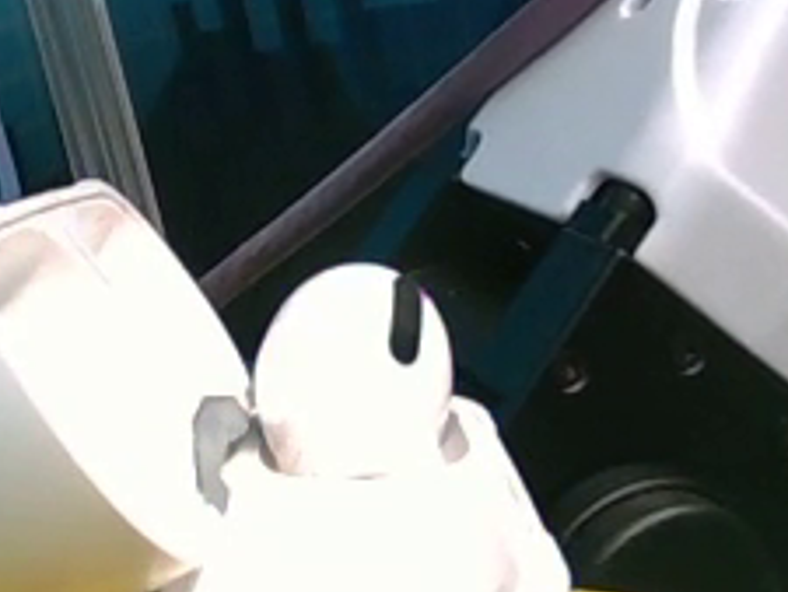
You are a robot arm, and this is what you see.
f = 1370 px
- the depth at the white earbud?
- The distance from the camera to the white earbud is 2.9 inches.
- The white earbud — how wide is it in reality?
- The white earbud has a width of 0.4 inches.
